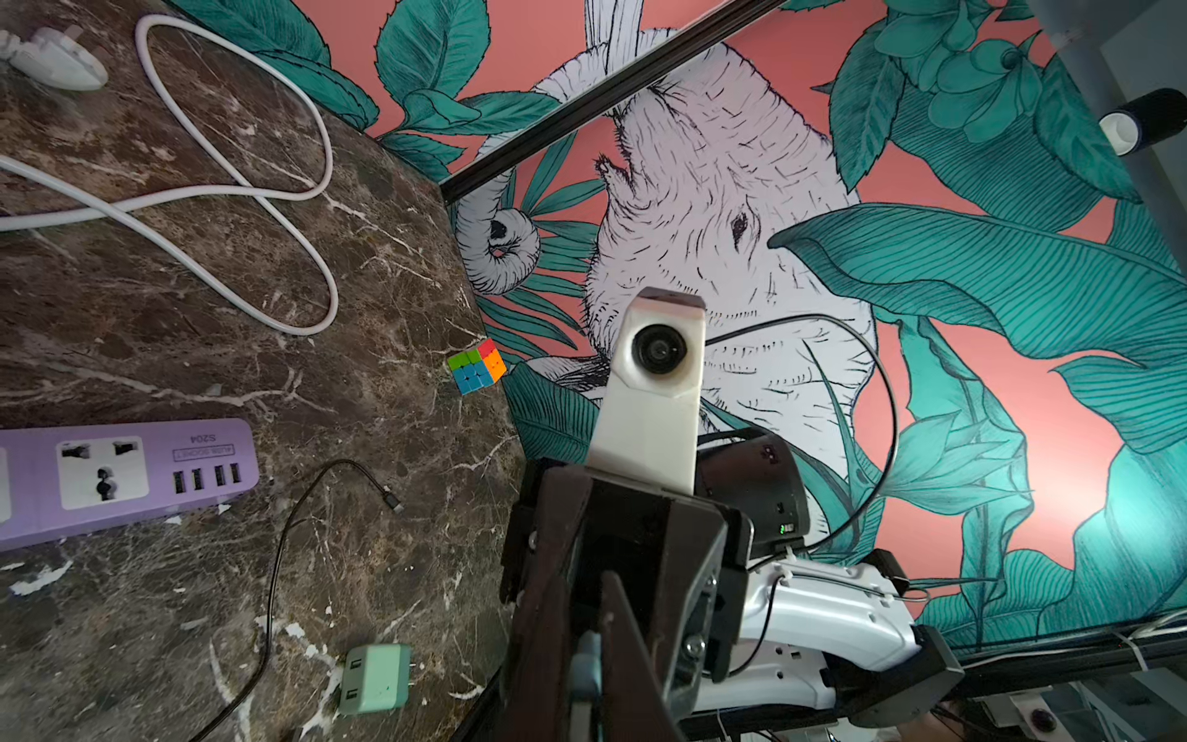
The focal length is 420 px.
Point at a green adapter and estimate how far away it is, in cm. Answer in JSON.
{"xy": [377, 663], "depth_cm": 33.1}
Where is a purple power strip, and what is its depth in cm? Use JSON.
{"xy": [96, 477], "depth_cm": 22.2}
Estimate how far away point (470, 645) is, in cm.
46.0
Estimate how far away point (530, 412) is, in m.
0.821
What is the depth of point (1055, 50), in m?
0.579
